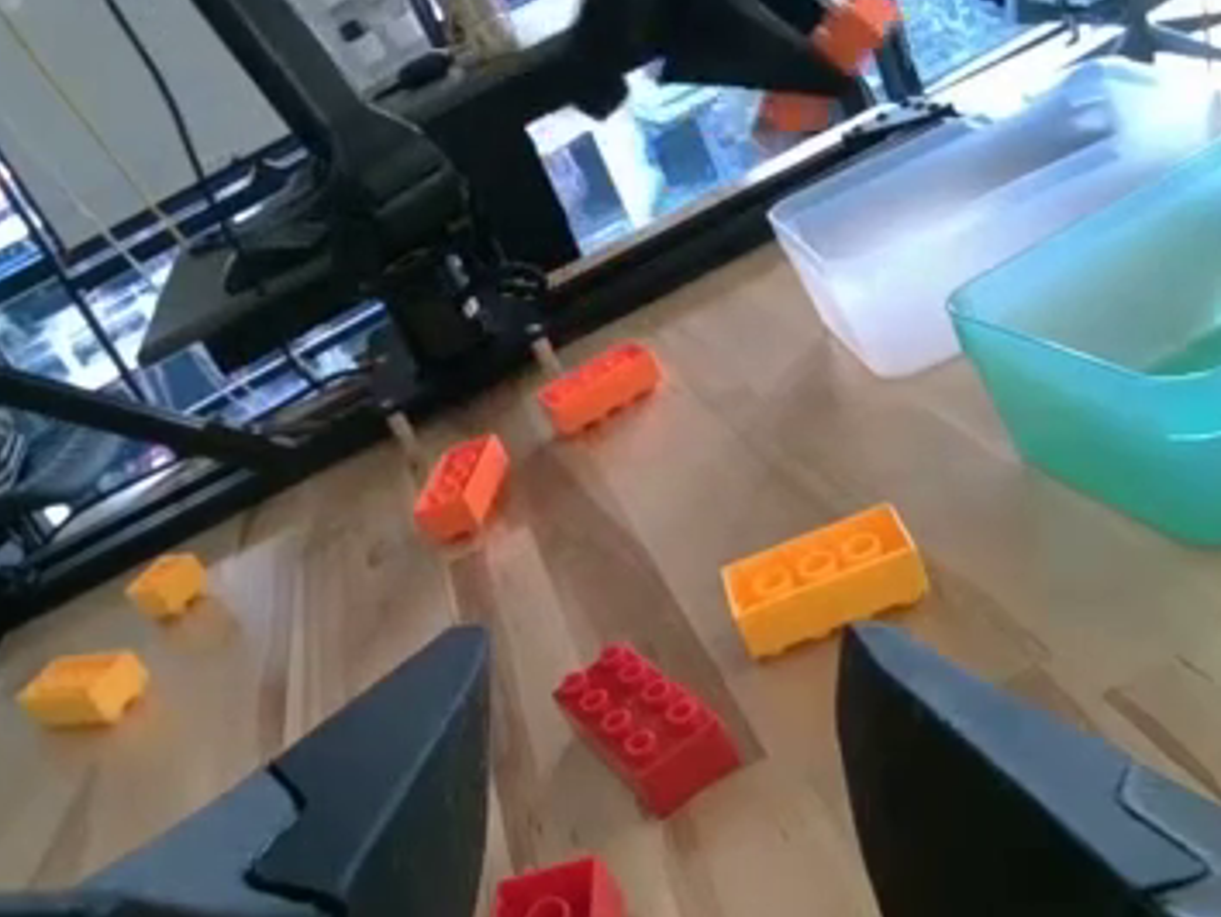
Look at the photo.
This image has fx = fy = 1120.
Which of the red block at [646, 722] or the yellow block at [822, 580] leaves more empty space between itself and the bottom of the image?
The yellow block
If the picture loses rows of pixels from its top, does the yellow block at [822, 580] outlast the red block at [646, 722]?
No
